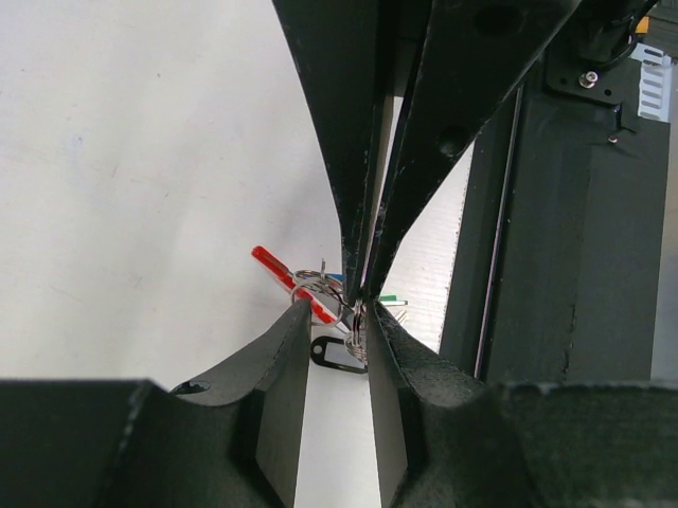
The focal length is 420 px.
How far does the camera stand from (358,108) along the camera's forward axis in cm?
9.5

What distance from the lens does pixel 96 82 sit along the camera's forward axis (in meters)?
0.317

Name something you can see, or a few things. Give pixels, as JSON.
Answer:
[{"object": "green key", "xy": [392, 298]}]

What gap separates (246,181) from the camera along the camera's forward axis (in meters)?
0.316

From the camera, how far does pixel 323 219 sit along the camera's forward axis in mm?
318

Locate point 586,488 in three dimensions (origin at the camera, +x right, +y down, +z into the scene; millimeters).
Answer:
(18, 16, 29)

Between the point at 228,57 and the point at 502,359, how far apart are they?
12.56 inches

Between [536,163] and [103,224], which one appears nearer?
[103,224]

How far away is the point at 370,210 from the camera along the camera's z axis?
127 millimetres

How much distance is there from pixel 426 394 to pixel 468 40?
0.204 feet

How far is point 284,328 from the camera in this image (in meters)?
0.113

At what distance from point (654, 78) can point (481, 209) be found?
0.204 meters

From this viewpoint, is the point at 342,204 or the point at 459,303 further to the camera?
the point at 459,303

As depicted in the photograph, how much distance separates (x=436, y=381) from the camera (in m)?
0.078

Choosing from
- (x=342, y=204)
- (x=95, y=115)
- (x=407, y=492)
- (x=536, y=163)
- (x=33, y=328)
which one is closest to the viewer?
(x=407, y=492)

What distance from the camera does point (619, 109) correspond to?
0.354 m

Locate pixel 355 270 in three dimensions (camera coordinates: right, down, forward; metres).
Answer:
(0.005, 0.003, 0.140)
